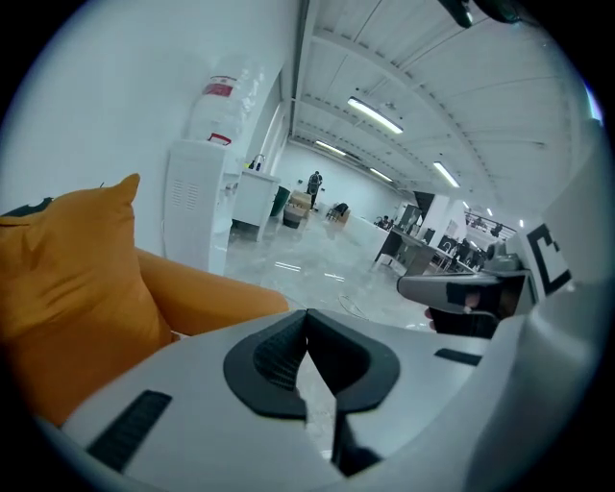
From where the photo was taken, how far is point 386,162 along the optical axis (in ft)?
13.654

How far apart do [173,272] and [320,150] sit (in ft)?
18.564

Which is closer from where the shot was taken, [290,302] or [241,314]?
[241,314]

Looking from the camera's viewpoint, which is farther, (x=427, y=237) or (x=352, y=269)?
(x=427, y=237)

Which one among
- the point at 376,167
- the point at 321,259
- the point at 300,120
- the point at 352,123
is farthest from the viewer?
the point at 376,167

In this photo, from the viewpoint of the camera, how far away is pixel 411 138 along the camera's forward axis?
2.405 m

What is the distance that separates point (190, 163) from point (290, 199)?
327.1 centimetres

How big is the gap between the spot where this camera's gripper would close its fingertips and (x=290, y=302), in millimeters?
963

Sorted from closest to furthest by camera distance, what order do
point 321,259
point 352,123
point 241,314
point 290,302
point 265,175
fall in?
1. point 241,314
2. point 290,302
3. point 265,175
4. point 321,259
5. point 352,123

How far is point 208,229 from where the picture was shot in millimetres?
588

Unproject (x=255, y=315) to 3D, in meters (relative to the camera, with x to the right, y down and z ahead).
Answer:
(-0.100, 0.147, 0.257)

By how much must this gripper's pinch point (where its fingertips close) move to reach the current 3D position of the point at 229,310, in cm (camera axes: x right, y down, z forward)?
(-15.7, 8.3, 13.5)

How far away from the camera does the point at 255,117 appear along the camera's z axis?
1.207 meters

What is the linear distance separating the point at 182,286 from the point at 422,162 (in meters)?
5.042

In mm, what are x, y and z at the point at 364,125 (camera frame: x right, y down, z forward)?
(1387, -2746, 2745)

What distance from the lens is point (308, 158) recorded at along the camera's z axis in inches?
189.02

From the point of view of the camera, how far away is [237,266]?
3.680 ft

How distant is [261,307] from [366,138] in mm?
4569

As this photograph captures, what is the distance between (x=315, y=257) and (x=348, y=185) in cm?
435.6

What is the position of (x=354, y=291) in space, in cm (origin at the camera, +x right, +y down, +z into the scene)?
(49.3, 52.2, 140.1)

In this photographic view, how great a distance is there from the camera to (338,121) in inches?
118.13

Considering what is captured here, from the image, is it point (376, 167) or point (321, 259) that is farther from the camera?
point (376, 167)

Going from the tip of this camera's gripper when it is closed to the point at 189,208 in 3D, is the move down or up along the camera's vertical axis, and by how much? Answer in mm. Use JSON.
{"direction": "up", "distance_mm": 201}

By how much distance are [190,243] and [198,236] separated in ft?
0.206

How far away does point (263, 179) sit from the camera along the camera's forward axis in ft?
4.714

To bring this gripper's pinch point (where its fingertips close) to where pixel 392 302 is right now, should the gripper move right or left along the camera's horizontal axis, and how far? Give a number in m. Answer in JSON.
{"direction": "right", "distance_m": 0.979}

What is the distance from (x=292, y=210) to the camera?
8.346ft
